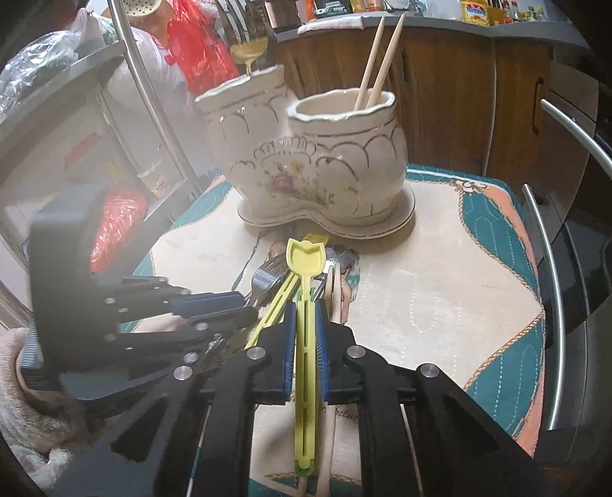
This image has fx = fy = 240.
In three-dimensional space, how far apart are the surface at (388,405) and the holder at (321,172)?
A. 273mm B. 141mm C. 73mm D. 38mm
B.
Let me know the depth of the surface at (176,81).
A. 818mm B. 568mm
B.
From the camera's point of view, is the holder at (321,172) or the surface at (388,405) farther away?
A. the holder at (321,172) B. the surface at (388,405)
A.
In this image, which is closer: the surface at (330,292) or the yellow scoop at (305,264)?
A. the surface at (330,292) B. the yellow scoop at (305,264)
B.
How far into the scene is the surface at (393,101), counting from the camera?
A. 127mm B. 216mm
A.
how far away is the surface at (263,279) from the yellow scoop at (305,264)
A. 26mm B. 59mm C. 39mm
B.
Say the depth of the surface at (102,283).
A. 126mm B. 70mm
A.
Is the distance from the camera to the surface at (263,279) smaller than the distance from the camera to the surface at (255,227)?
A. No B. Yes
B.
